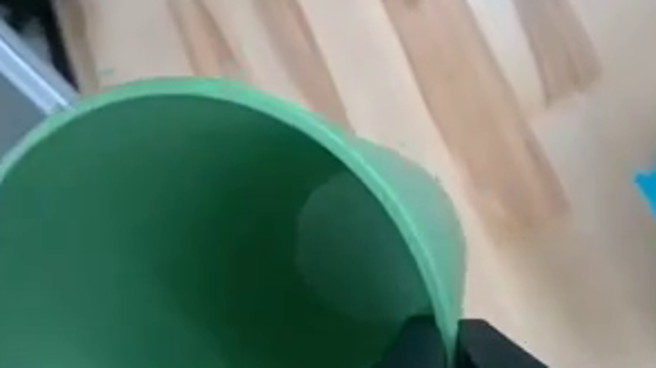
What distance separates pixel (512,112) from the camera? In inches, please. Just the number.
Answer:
13.8
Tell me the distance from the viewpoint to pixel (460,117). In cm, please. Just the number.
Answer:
36.8
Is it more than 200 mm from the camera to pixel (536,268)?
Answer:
Yep.
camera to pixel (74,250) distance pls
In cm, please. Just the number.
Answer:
14.0
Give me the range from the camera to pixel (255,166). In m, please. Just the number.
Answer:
0.162
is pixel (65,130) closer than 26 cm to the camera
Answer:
Yep.
